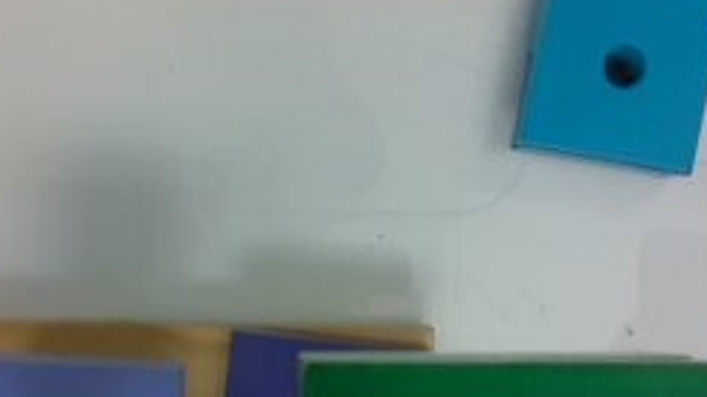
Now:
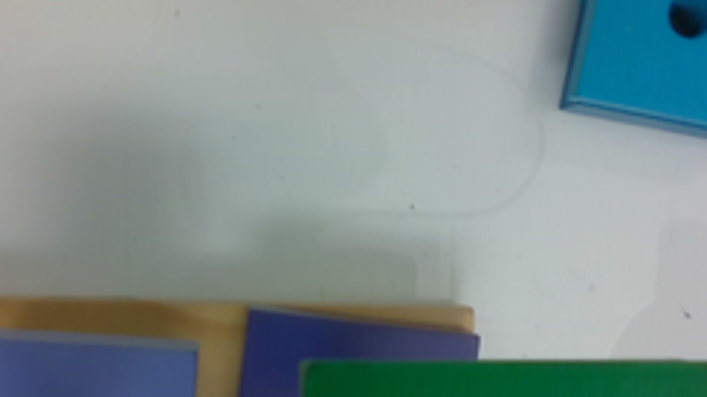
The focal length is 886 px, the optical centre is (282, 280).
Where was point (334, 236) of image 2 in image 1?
[311, 263]
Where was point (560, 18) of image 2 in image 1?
[512, 68]
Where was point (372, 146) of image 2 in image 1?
[344, 183]
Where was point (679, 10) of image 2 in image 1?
[617, 61]
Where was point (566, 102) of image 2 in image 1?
[515, 144]
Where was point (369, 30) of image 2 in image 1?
[341, 80]
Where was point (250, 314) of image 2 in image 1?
[234, 335]
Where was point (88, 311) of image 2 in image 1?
[92, 332]
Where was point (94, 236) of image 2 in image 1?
[97, 265]
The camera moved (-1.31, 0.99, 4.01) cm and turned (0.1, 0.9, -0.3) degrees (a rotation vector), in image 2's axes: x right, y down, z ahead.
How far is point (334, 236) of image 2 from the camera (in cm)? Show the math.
Match in image 1: (311, 263)
Lens distortion: small
Corrected for the turn = (311, 263) rotated by (-0.1, -0.9, 0.3) degrees = (297, 265)
Parallax in x = 297 - 334 = -37 px
Pixels from centre = 297 - 282 = 15 px
Depth = (focal length * move right - pixels from centre * move ahead) / parallax = (886 * (-1.31) - 15 * 4.01) / (-37) = (-1160.66 - 60.15) / (-37) = -1220.81 / (-37) = 33.0 cm
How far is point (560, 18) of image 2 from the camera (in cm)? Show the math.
Match in image 1: (512, 68)
Lens distortion: small
Corrected for the turn = (512, 68) rotated by (-0.1, -0.9, 0.3) degrees = (498, 72)
Parallax in x = 498 - 560 = -62 px
Pixels from centre = 498 - 282 = 216 px
Depth = (focal length * move right - pixels from centre * move ahead) / parallax = (886 * (-1.31) - 216 * 4.01) / (-62) = (-1160.66 - 866.16) / (-62) = -2026.82 / (-62) = 32.7 cm
